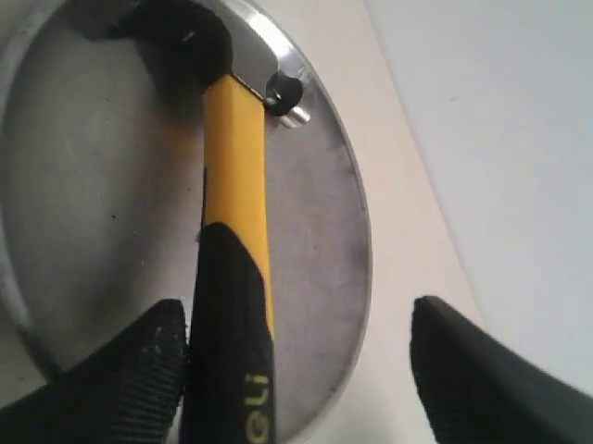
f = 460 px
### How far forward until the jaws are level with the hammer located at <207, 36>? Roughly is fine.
0.09 meters

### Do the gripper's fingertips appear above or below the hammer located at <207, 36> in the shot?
Below

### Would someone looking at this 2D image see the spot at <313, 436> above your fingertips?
No

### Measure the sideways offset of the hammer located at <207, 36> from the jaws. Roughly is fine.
Left by 0.03 meters

